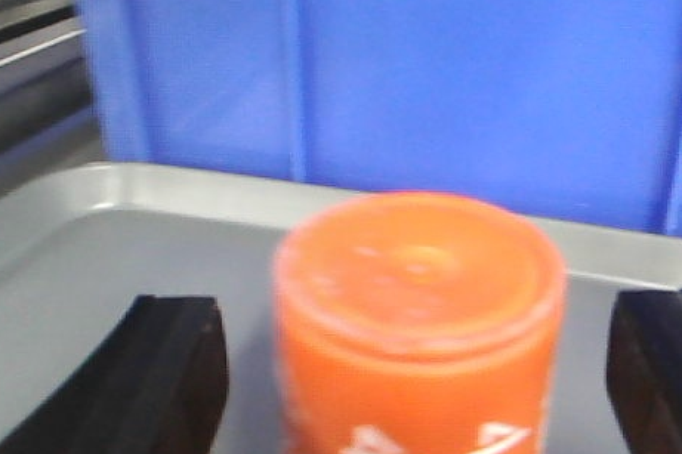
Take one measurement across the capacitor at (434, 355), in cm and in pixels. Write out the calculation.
True size ≈ 4.1 cm
Edges: (280, 355), (554, 355)
Apparent size = 554 − 280 = 274 px
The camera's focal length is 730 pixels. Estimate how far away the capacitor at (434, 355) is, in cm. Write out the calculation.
Depth = focal length × true size ÷ apparent size = 730 × 4.1 ÷ 274 = 10.9 cm
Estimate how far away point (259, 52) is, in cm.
26.6
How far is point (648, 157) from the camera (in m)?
0.253
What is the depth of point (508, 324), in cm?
10.4
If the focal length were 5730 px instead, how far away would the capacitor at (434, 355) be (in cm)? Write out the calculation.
Depth = focal length × true size ÷ apparent size = 5730 × 4.1 ÷ 274 = 85.7 cm
